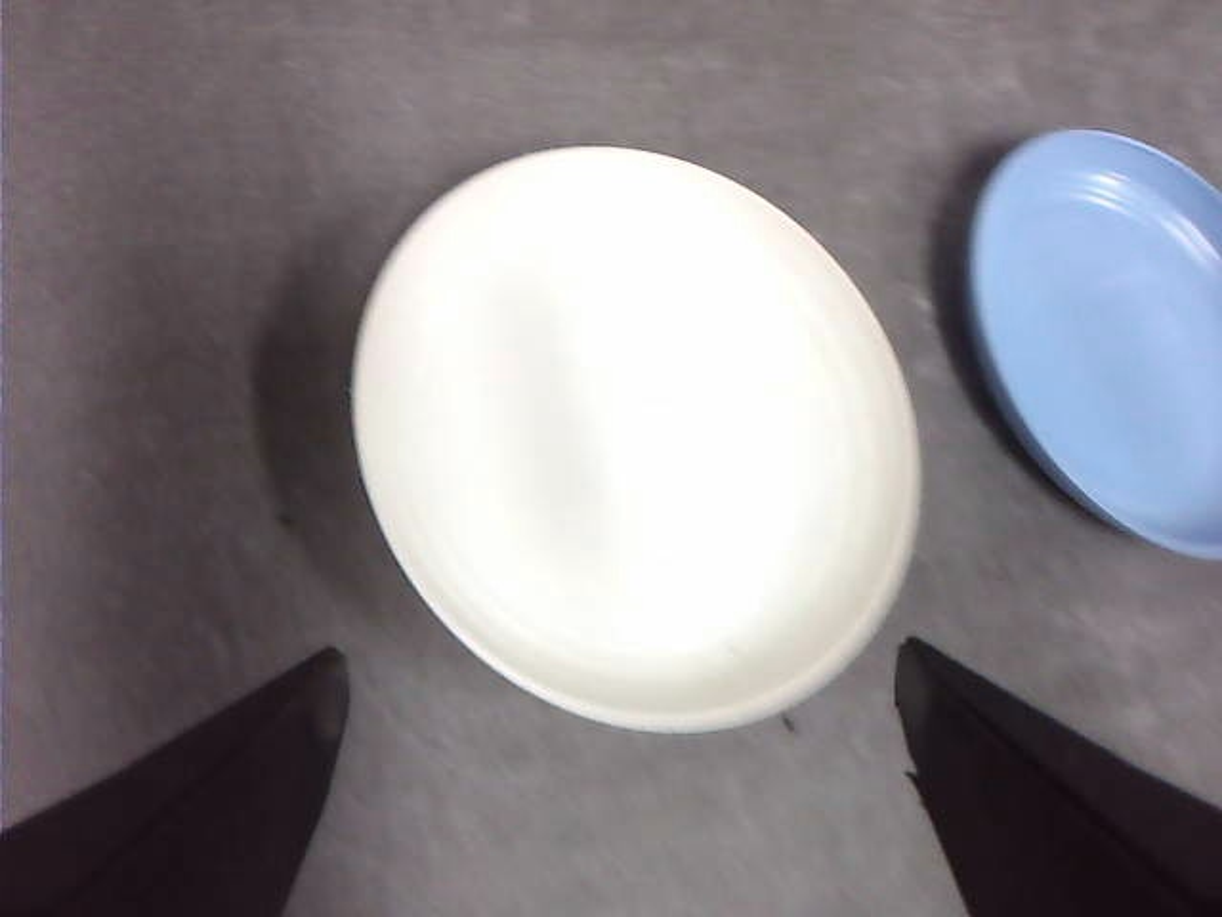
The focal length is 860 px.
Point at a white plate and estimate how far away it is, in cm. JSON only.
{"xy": [631, 430], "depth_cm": 31.9}
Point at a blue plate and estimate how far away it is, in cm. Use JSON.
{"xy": [1108, 325], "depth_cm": 40.8}
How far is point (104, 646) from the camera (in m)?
0.247
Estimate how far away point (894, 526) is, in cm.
31.9
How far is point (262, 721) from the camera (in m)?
0.099
